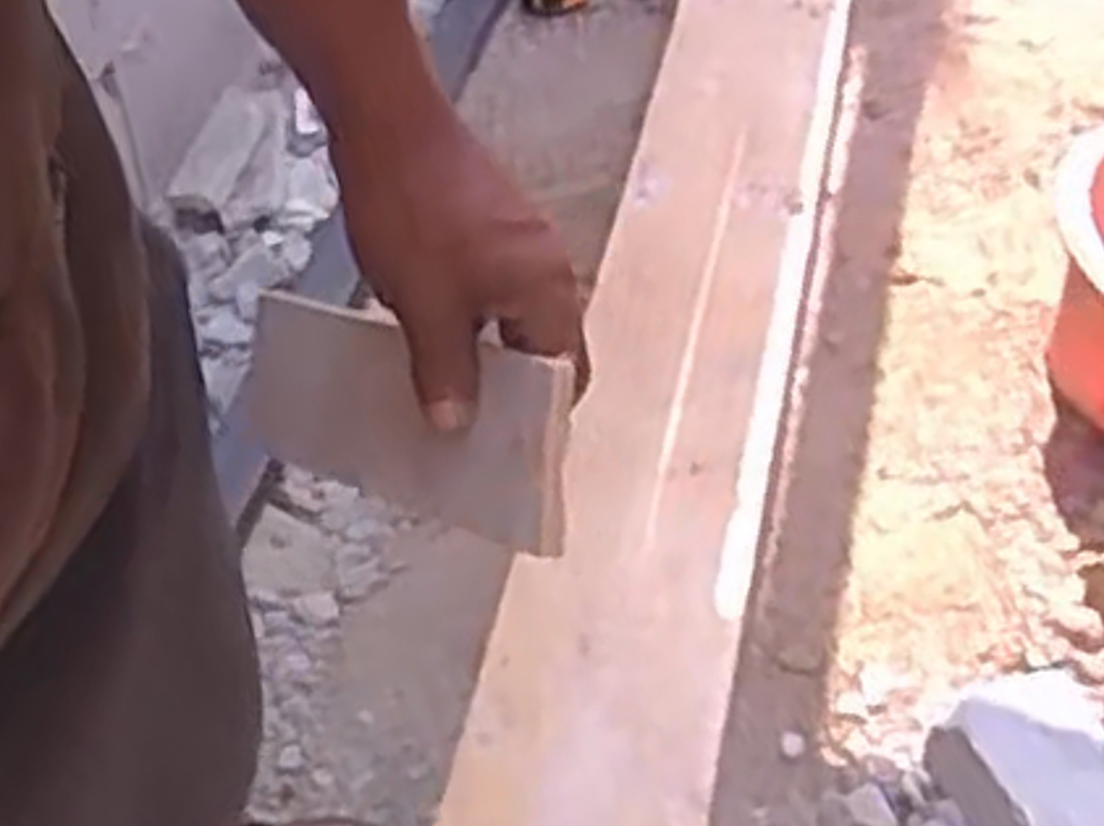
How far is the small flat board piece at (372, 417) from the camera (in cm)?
65.6
